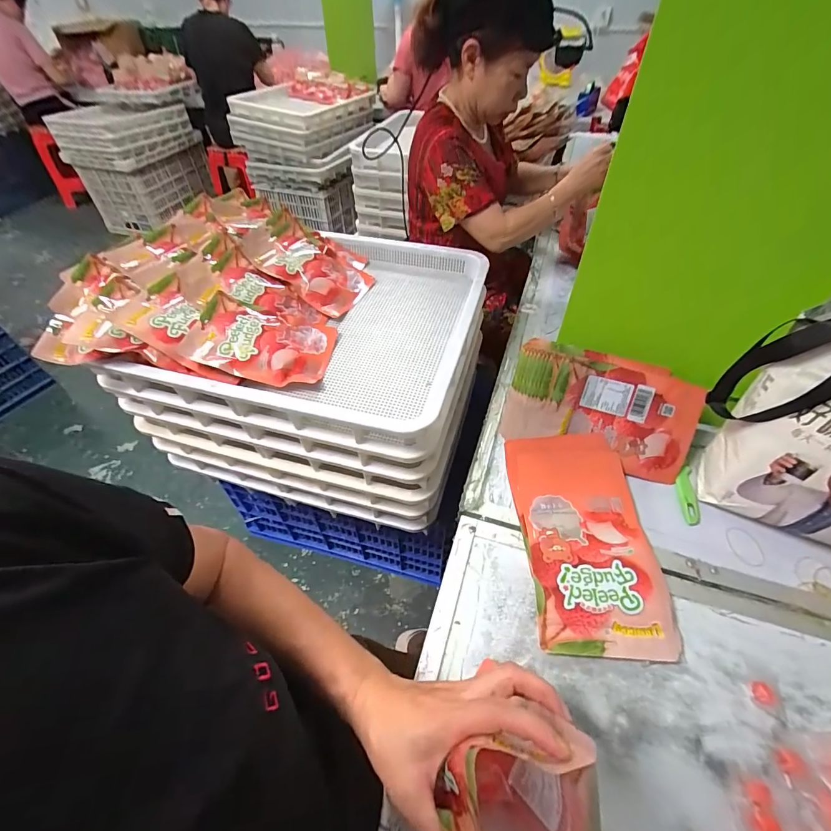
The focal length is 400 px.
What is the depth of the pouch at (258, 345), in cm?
66.7
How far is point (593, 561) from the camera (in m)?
0.53
